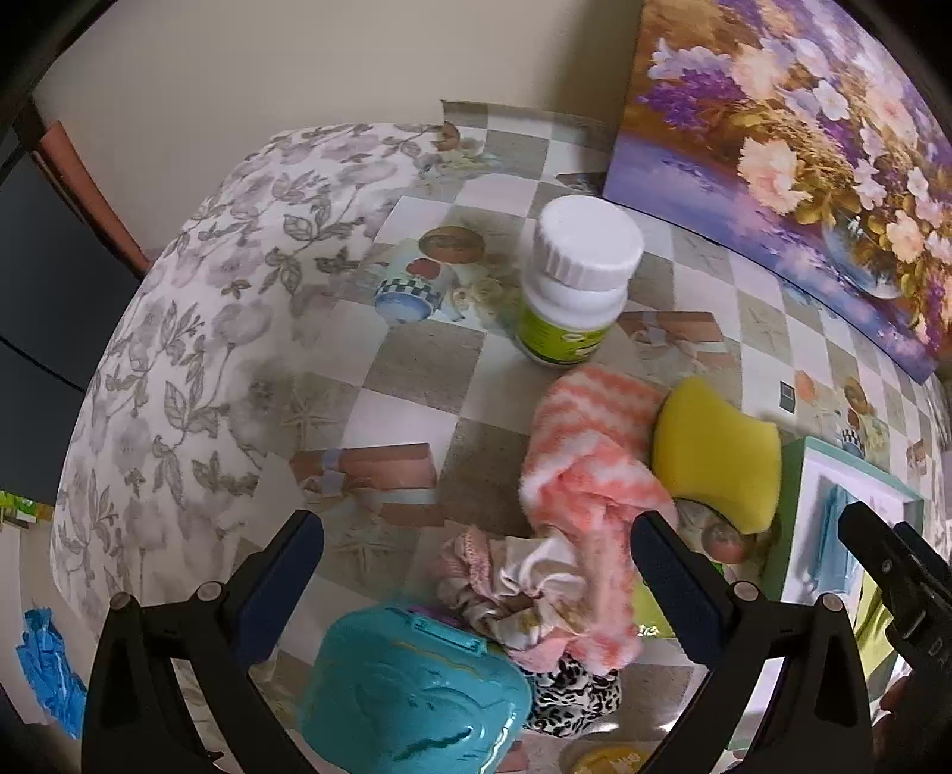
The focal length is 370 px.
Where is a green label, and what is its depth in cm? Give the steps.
Location: (553, 345)
Endpoints: (517, 328), (594, 349)
Size in the image = √((594 − 517)² + (349 − 328)²) = 80 px
True size ≈ 4.7 cm
Depth = focal length × true size / size in the image = 370 × 4.7 / 80 = 21.7 cm
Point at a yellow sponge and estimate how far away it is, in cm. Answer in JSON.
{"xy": [715, 455], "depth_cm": 17.4}
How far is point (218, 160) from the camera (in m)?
0.444
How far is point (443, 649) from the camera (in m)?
0.108
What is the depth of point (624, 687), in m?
0.165
